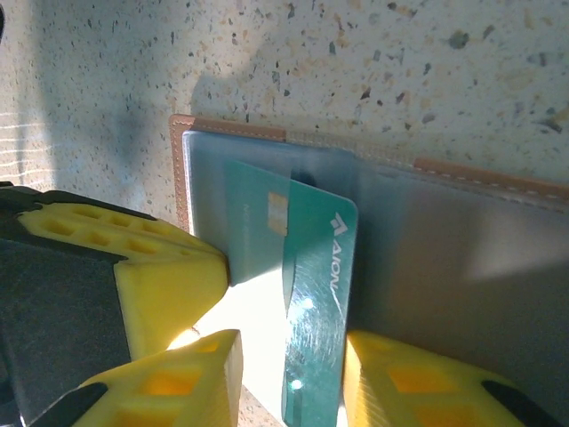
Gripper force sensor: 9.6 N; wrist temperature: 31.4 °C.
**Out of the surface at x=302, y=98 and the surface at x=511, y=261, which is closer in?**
The surface at x=511, y=261.

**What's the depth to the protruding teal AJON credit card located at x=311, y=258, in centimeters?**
9.5 centimetres.

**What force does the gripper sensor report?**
9.6 N

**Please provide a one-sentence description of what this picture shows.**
Yellow and black gripper fingers are positioned around a teal card partly tucked into a clear plastic sleeve of a holder with brown stitched edging, which lies on a speckled surface.

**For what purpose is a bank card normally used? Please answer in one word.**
Payment

